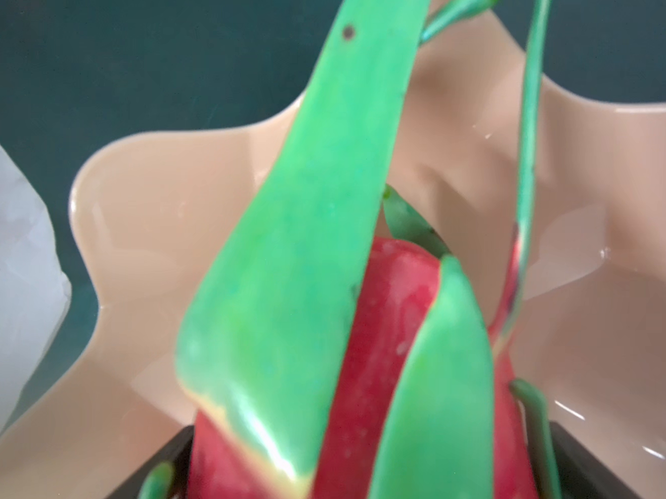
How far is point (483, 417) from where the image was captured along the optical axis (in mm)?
62

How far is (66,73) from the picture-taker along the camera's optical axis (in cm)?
19.0

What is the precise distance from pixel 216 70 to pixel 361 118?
0.131m

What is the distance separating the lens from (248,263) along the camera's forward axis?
0.067m

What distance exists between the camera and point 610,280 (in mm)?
112

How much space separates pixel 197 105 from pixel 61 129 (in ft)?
0.248

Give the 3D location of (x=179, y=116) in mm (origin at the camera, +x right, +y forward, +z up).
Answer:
(-73, 174, 60)

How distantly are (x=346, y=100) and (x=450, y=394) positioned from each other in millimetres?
58

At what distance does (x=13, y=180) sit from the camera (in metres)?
0.193

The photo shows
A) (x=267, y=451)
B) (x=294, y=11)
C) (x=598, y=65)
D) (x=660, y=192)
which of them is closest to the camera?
(x=267, y=451)

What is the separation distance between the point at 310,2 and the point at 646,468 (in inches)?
8.74

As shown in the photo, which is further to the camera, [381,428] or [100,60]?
[100,60]

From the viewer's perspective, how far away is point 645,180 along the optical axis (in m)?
0.100

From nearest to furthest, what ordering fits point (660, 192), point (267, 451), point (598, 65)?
point (267, 451) → point (660, 192) → point (598, 65)

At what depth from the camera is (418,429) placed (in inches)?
2.40

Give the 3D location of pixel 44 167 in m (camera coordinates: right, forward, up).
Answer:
(-0.145, 0.190, 0.039)

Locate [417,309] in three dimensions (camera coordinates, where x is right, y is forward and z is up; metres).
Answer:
(0.018, 0.071, -0.012)

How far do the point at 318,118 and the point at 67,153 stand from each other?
0.178 metres

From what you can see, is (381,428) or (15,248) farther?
(15,248)

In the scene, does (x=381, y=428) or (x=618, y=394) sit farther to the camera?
(x=618, y=394)

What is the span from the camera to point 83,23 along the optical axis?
189mm

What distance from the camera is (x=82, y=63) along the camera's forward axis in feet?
0.616

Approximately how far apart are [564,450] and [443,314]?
47 millimetres
